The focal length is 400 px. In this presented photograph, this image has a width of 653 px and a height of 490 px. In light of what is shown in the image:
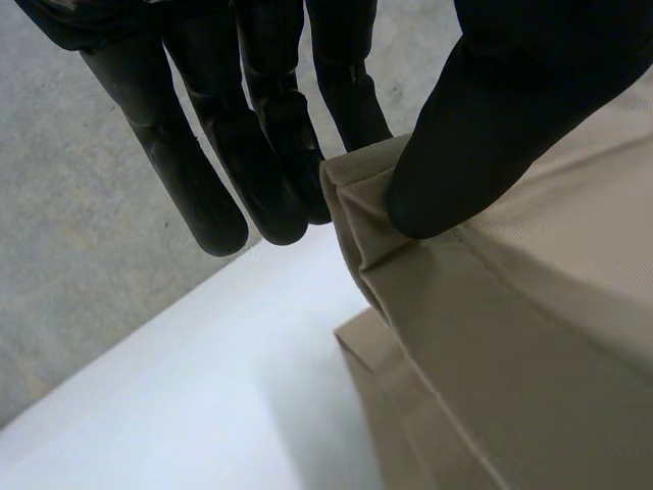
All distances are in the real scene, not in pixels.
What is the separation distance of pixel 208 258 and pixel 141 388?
9.29 inches

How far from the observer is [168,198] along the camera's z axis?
615 millimetres

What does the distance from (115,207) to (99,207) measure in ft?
0.070

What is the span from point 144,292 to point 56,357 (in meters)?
0.156

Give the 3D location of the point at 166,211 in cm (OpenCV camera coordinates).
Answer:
(-24.8, -5.6, 61.7)

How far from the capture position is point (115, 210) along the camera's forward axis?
1.934ft

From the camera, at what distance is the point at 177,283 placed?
0.642m

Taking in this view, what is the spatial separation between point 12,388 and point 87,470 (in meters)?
0.300

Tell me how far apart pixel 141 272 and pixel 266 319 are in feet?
0.907

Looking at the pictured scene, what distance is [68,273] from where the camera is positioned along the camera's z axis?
0.581 meters

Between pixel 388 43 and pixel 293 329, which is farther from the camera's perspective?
pixel 388 43

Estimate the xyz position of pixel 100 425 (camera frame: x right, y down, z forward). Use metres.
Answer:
(-0.257, 0.201, 0.450)

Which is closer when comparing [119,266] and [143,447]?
[143,447]

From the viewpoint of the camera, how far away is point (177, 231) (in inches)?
24.71

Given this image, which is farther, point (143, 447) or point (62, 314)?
point (62, 314)

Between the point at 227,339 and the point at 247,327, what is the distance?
0.028 meters

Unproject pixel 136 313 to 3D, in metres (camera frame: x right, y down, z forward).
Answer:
(-0.301, 0.103, 0.627)

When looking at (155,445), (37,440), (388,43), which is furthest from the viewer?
(388,43)

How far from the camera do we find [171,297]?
64.2 cm

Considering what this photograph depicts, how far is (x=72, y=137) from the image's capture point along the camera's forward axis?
553mm

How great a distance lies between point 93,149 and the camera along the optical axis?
0.564 meters

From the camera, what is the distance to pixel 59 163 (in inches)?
21.74

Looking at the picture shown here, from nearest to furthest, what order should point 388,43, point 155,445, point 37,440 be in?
point 155,445, point 37,440, point 388,43
